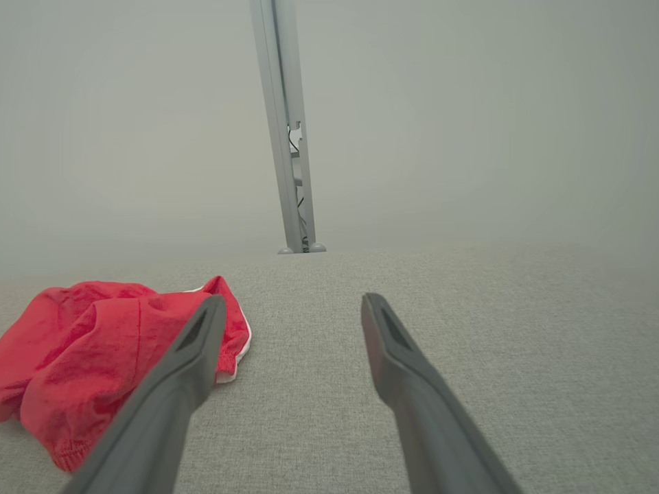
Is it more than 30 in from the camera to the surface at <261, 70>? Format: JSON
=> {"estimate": false}
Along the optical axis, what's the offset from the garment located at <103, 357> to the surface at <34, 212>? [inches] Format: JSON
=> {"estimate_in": 20.9}
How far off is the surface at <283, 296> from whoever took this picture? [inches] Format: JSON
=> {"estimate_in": 14.2}
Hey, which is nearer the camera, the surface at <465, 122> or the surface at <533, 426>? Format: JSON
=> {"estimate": "surface at <533, 426>"}
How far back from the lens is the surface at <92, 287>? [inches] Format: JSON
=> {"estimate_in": 9.2}
